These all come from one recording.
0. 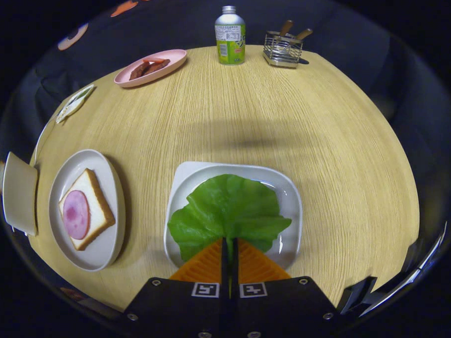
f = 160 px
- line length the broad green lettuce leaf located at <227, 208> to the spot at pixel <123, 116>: 272 millimeters
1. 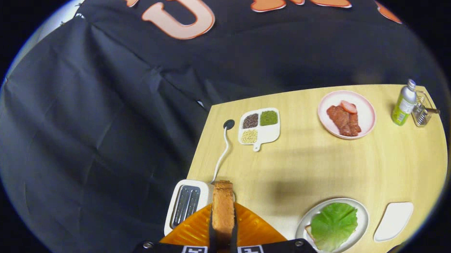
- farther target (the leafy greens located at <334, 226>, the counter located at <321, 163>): The counter
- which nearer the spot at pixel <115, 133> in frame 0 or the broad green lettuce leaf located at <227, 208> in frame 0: The broad green lettuce leaf located at <227, 208> in frame 0
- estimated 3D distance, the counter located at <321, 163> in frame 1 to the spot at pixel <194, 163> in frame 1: 487 millimeters
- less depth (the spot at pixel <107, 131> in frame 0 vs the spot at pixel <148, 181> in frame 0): The spot at pixel <148, 181> in frame 0
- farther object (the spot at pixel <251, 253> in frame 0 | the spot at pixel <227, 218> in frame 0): The spot at pixel <227, 218> in frame 0
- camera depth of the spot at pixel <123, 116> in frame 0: 250 millimeters
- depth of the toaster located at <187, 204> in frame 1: 354 millimeters
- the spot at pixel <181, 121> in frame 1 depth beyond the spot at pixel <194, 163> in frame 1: 358 millimeters
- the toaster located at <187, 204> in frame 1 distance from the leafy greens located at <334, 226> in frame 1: 386 millimeters
